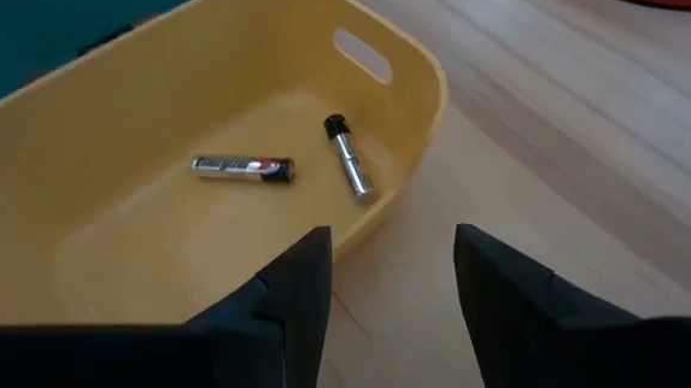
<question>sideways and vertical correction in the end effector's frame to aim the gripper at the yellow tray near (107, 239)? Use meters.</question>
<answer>Left: 0.109 m and down: 0.026 m</answer>
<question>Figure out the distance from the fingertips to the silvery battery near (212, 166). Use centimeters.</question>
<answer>9.3 cm</answer>
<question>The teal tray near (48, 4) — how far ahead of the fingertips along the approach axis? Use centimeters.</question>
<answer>12.1 cm</answer>
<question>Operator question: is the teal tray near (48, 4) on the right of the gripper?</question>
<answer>No</answer>
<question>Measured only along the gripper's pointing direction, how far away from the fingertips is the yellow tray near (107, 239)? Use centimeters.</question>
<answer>4.4 cm</answer>
